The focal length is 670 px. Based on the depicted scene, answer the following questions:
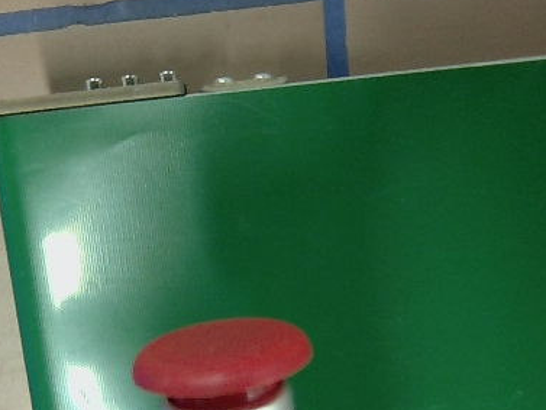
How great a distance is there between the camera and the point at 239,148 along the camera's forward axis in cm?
25.8

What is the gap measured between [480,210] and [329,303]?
0.067 m

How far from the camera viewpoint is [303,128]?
0.259 metres

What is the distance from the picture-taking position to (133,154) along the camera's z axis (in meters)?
0.255

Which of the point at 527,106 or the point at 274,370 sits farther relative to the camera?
the point at 527,106

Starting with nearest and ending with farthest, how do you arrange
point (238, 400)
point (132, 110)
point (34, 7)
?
point (238, 400), point (132, 110), point (34, 7)

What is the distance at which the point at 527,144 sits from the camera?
0.867 feet

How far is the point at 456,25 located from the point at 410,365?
0.159 meters

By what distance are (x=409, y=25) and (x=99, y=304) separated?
0.190 metres

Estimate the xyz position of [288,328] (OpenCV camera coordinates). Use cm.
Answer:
(0.4, 3.0, 16.2)

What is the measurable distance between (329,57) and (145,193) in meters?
0.119

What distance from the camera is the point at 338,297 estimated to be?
10.42 inches

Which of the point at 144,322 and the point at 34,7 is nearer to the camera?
the point at 144,322

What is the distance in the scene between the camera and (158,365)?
0.148 m

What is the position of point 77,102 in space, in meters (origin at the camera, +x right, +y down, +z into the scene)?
(-0.073, -0.039, 0.251)

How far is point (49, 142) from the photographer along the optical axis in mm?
252

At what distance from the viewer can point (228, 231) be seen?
0.852 feet

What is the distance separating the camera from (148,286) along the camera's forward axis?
10.21 inches

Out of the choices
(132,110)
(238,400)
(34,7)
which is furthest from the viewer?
(34,7)

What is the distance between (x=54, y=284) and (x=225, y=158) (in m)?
0.083

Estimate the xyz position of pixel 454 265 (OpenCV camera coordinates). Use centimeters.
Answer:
(7.0, 2.4, 26.6)

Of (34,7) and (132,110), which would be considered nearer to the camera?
(132,110)

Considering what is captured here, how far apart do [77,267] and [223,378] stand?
133 millimetres
